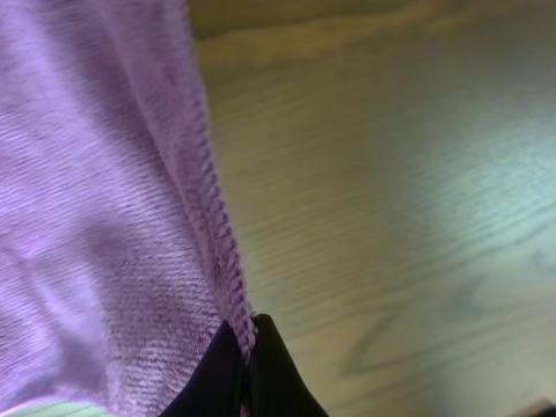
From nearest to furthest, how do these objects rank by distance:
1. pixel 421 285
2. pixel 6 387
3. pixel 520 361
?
pixel 6 387 → pixel 421 285 → pixel 520 361

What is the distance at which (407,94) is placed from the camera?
221 mm

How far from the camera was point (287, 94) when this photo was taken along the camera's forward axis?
19.4cm

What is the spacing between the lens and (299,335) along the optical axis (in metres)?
0.249

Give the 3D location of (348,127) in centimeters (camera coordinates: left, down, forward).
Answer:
(-3.9, -4.5, 21.4)

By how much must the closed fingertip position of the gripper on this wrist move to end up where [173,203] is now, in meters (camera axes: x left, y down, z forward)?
(0.043, -0.037, 0.085)

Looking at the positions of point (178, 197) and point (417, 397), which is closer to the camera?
point (178, 197)

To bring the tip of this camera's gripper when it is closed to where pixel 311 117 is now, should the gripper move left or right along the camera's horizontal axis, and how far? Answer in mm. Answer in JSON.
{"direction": "right", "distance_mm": 26}

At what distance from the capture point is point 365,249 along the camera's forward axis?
24.6 cm

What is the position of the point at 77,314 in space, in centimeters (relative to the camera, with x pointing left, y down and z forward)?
(10.2, 5.4, 18.3)

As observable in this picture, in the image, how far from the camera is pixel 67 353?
18.6cm

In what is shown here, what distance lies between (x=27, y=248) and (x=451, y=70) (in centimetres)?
24.8

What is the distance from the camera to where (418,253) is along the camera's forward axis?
0.264m

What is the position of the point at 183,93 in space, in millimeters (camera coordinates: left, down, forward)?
(43, -52, 167)

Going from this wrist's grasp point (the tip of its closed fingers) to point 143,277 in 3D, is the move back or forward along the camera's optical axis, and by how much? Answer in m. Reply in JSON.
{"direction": "forward", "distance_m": 0.090}

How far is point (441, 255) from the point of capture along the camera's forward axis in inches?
10.74

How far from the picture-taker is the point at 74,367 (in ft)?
0.619

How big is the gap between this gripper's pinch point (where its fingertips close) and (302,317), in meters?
0.156

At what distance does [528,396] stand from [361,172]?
31.0 cm

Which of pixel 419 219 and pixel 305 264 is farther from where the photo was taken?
pixel 419 219

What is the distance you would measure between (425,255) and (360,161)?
9.1cm

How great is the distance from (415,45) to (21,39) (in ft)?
0.636

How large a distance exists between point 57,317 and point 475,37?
277mm

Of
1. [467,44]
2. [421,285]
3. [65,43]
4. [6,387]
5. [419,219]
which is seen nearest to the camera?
[65,43]

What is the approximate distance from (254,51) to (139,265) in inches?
4.71

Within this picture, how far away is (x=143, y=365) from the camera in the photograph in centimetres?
18.7

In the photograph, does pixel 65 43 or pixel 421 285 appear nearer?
pixel 65 43
